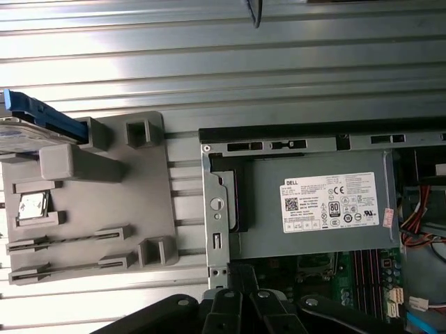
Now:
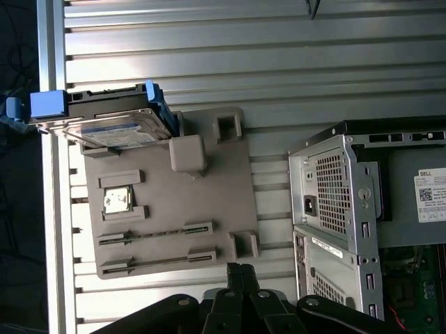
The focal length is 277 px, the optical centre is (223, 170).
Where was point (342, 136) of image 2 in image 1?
[200, 144]
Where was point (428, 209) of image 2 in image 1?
[293, 219]
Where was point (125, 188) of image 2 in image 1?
[41, 194]
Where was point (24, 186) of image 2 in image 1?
out of view
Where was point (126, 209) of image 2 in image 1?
[40, 214]
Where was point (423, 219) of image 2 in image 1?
[288, 229]
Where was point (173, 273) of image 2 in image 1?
[91, 278]
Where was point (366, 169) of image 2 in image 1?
[220, 179]
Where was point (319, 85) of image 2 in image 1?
[241, 89]
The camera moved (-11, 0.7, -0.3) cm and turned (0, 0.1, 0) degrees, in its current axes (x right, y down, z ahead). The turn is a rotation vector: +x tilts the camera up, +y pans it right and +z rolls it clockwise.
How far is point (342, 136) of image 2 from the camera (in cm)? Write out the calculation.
Same point in image 1: (200, 144)
Lens distortion: small
With the camera's turn undone = (200, 144) rotated by (0, -0.1, 0) degrees = (200, 144)
Parallax in x = 200 - 342 = -142 px
Pixels from centre = 200 - 223 = -23 px
Depth = (focal length * move right - pixels from centre * move ahead) / parallax = (277 * (-11) - (-23) * (-0.3)) / (-142) = (-3047 - 6.9) / (-142) = -3053.9 / (-142) = 21.5 cm
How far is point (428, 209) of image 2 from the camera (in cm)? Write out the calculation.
Same point in image 1: (293, 219)
Lens distortion: small
With the camera's turn undone = (293, 219) rotated by (0, -0.1, 0) degrees = (292, 219)
Parallax in x = 292 - 428 = -136 px
Pixels from centre = 292 - 223 = 69 px
Depth = (focal length * move right - pixels from centre * move ahead) / parallax = (277 * (-11) - 69 * (-0.3)) / (-136) = (-3047 - (-20.7)) / (-136) = -3026.3 / (-136) = 22.3 cm
